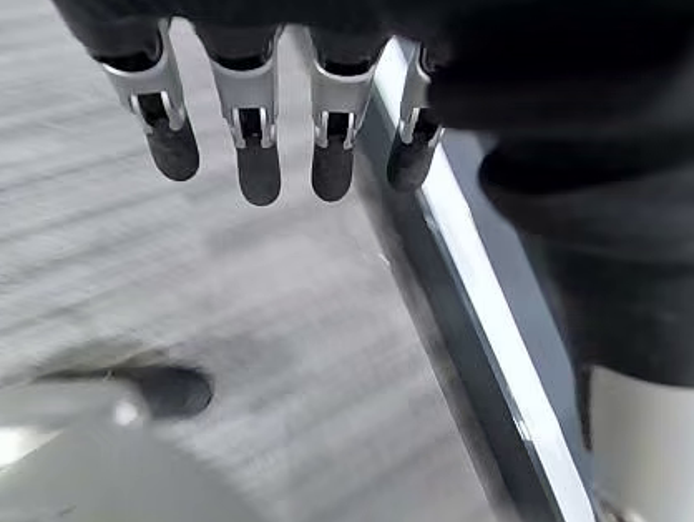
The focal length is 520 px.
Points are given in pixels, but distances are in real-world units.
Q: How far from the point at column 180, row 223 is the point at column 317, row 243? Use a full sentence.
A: The 3D distance between the point at column 317, row 243 and the point at column 180, row 223 comes to 16.7 centimetres.
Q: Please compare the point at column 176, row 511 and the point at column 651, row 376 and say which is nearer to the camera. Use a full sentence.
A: Between the point at column 176, row 511 and the point at column 651, row 376, the one more in the foreground is the point at column 651, row 376.
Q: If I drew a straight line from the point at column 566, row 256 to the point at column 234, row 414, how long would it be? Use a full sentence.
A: The point at column 566, row 256 and the point at column 234, row 414 are 54.7 centimetres apart.
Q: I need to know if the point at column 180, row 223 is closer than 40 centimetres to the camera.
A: no
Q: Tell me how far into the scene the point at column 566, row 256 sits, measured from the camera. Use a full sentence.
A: In camera coordinates, the point at column 566, row 256 has a depth of 6.8 centimetres.
